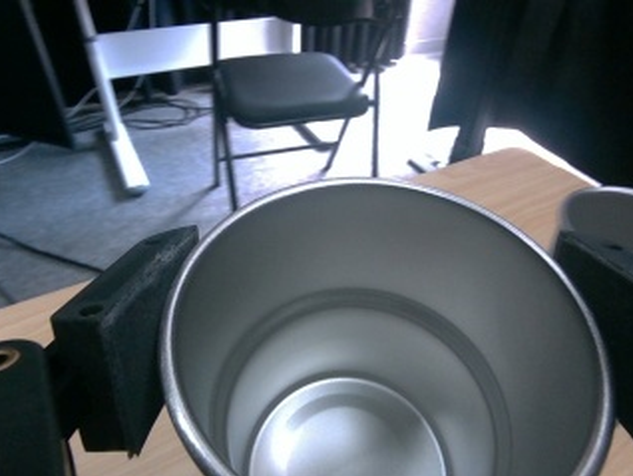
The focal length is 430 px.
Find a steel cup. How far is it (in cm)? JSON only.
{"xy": [381, 329], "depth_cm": 11.1}
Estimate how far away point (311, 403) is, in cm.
11.1
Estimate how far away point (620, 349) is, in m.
0.075
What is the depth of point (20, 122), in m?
1.419
